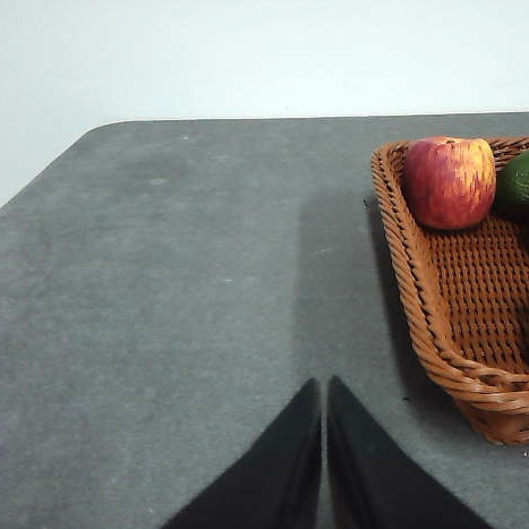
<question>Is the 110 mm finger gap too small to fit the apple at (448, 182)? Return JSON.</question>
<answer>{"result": false}</answer>
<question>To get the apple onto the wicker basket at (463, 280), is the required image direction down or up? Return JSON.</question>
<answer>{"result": "down"}</answer>
